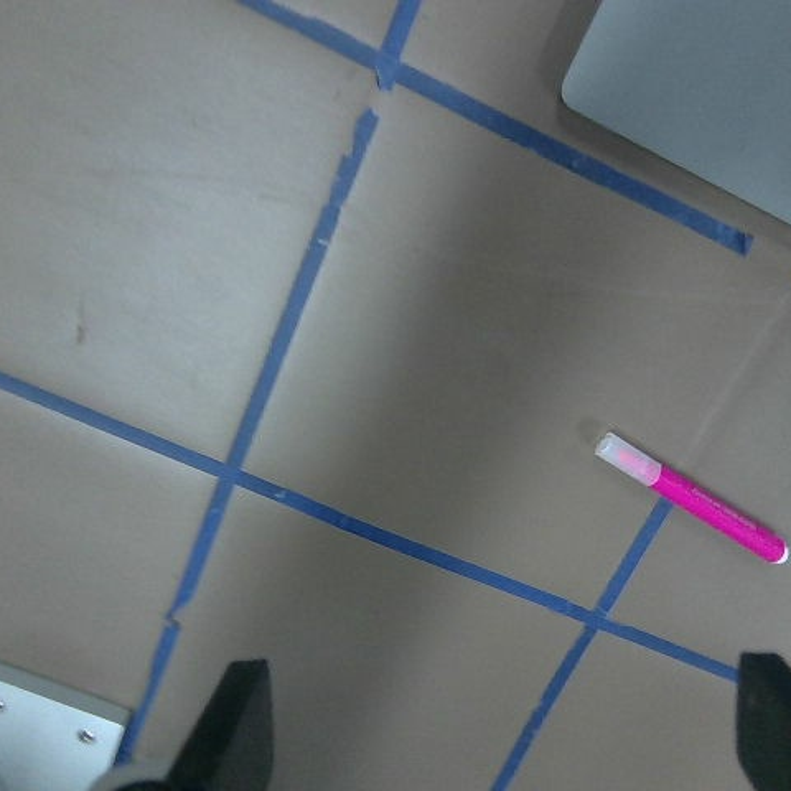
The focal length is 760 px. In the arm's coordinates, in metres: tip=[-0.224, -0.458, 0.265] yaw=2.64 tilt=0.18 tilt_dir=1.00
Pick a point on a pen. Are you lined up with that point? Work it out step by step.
Pen: at (692, 500)
Where the gripper would land: (469, 360)
Error right in the image ≈ 0.127 m
Error up in the image ≈ -0.083 m
Image right, in the arm's axes = (cos(yaw), sin(yaw)) = (cos(2.64), sin(2.64)) = (-0.877, 0.481)
Image up, in the arm's axes = (-sin(yaw), cos(yaw)) = (-0.481, -0.877)
Move = error right · image right + error up · image up = 0.127 · (-0.877, 0.481) + (-0.083) · (-0.481, -0.877) = (-0.071, 0.134) m
Target = tip + move = (-0.224, -0.458) + (-0.071, 0.134) = (-0.295, -0.324) m
Distance to move = √((-0.071)² + 0.134²) = 0.152 m
Lined up (within 0.02 m)? 0.152 ≥ 0.02, so no
